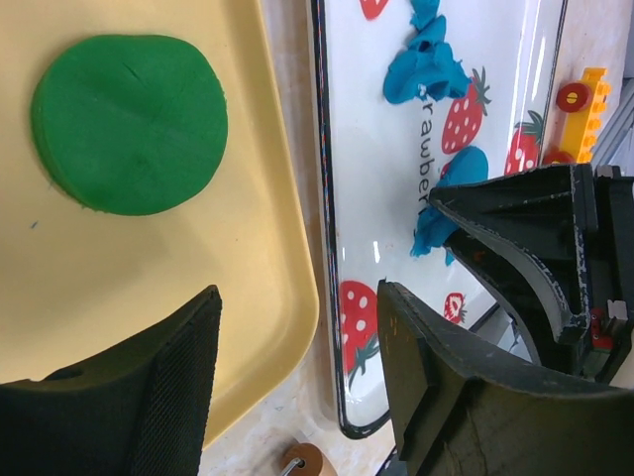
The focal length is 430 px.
The camera sees the green disc at pixel column 131, row 123 at a depth of 13.5 cm.
The estimated distance from the yellow tray at pixel column 76, row 288 to the green disc at pixel column 131, row 123 is 5.8 cm.
In the comparison between the yellow tray at pixel column 76, row 288 and the surface at column 174, row 247, the closer to the camera is the yellow tray at pixel column 76, row 288.
Along the camera's viewing axis, the surface at column 488, row 418 is 6.5 cm out.
Taking depth into account, the surface at column 589, row 103 and the surface at column 45, row 372 are 46.8 cm apart.
The picture puts the surface at column 580, row 142 at a depth of 41.8 cm.
Seen from the camera, the surface at column 221, row 87 lies at a depth of 15.7 cm.
From where the picture was taken, the surface at column 589, row 103 is about 40.4 cm away.
